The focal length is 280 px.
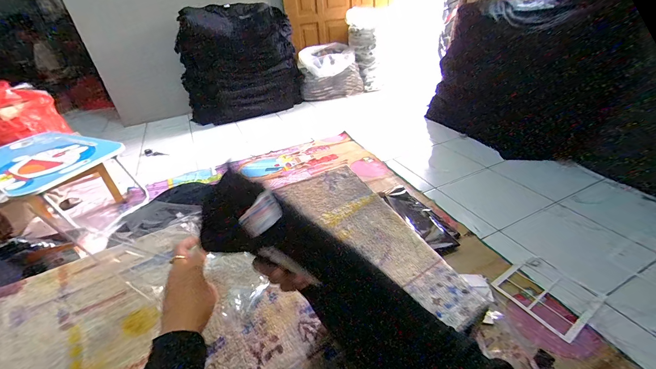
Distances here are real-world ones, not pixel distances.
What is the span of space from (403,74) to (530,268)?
1680 mm

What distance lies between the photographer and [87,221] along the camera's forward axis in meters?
1.193

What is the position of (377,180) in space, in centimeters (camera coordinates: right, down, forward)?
(23.2, -2.0, 132.4)

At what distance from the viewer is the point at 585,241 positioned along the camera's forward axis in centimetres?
102.6

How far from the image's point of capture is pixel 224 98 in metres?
2.189

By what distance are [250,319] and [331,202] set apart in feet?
0.923

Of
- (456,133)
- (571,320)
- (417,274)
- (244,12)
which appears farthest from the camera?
(244,12)

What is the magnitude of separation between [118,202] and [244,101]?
1.234 metres

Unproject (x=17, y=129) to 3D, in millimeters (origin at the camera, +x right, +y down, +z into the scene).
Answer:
(-1543, -275, 1415)

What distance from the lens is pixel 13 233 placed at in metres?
1.196

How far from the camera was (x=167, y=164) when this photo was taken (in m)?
1.623

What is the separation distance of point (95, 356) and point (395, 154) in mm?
2024

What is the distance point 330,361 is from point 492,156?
1435 millimetres

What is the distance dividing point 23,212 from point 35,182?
442mm

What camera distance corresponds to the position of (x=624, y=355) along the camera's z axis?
0.623 m

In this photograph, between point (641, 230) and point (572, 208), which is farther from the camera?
point (572, 208)

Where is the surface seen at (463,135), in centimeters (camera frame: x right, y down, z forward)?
(75.7, -27.2, 159.2)

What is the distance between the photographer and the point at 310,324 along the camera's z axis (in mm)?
429

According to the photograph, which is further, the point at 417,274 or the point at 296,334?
the point at 417,274

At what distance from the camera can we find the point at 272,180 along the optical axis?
4.458 feet

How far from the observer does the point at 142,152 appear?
5.636 ft

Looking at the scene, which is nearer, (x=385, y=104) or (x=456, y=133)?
(x=456, y=133)

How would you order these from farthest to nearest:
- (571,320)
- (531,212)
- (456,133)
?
(456,133), (531,212), (571,320)
